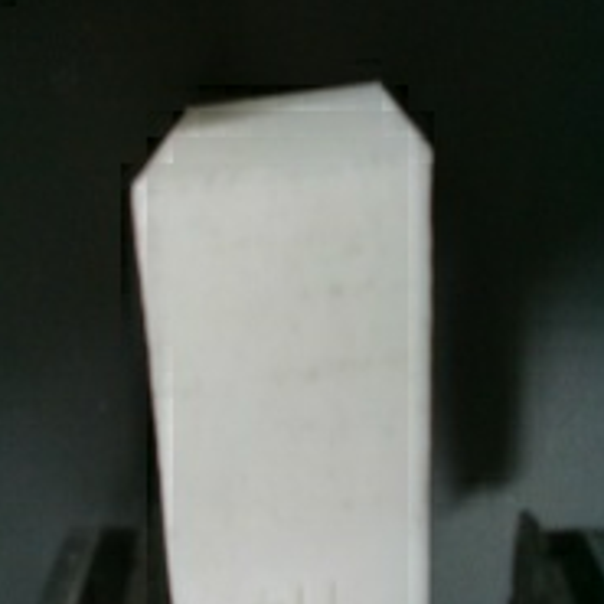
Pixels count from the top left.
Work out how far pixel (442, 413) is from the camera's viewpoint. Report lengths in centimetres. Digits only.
9.1
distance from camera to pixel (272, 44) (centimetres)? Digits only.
7.8
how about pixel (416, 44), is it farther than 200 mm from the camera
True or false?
False
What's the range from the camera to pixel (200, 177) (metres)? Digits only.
0.055
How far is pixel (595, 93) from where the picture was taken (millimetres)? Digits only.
81
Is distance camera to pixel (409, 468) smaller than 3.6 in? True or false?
True
